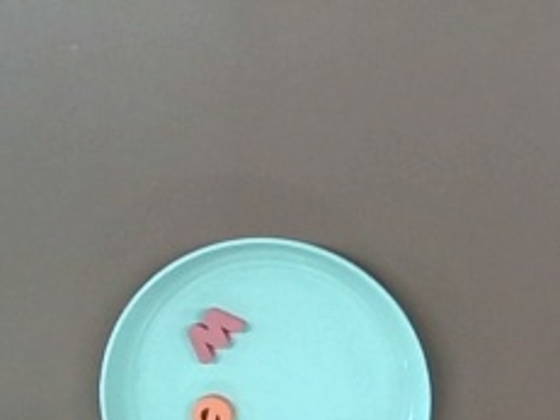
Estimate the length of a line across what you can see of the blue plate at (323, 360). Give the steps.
Actual size: about 19.9 cm
Edge pixels: (100, 396), (430, 396)
Size in the image = 430 - 100 = 330 px
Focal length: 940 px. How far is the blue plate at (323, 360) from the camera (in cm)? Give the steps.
Depth = focal length * actual size / size in the image = 940 * 19.9 / 330 = 56.7 cm
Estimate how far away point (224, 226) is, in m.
0.571
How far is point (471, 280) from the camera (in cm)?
57.3
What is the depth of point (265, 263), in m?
0.566
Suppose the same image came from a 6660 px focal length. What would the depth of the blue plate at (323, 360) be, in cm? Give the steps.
Depth = focal length * actual size / size in the image = 6660 * 19.9 / 330 = 401.6 cm
